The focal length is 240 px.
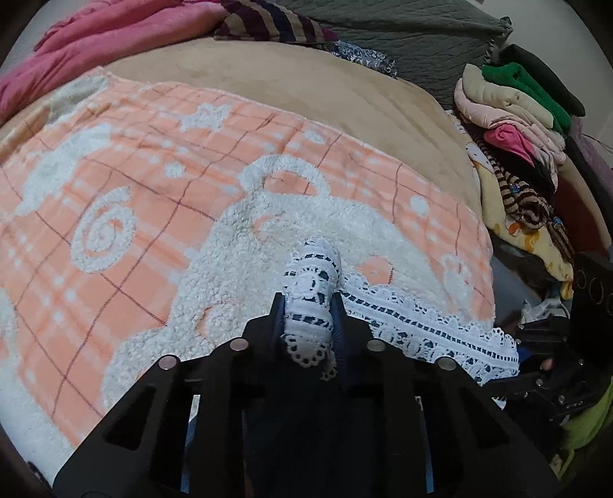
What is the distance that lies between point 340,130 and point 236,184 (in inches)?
6.56

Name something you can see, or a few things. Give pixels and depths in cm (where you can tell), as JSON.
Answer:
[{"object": "tan bedspread", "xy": [326, 88], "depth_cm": 35.6}, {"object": "grey pillow", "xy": [402, 34]}, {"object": "pink quilt", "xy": [114, 38]}, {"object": "striped cloth", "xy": [267, 23]}, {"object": "blanket", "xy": [153, 184], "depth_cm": 15.0}]

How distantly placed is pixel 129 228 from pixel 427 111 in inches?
25.75

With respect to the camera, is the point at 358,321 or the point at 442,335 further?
the point at 442,335

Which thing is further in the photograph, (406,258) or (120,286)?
(406,258)

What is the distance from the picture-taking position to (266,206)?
0.549ft

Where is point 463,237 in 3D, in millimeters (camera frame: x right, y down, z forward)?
(169, -7, 213)

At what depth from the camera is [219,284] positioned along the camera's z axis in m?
0.129

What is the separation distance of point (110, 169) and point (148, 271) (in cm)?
11.3

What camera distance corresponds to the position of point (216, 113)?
22.0 cm

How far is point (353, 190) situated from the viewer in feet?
0.671

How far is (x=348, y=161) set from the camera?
0.753 ft

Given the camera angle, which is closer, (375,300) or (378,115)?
(375,300)

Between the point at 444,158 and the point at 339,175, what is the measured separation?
0.227m

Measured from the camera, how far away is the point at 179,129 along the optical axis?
0.626 feet

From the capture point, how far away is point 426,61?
672mm

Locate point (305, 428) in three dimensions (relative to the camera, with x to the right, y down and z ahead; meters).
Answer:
(0.000, 0.089, 0.088)

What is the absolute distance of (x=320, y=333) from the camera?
9.7 cm
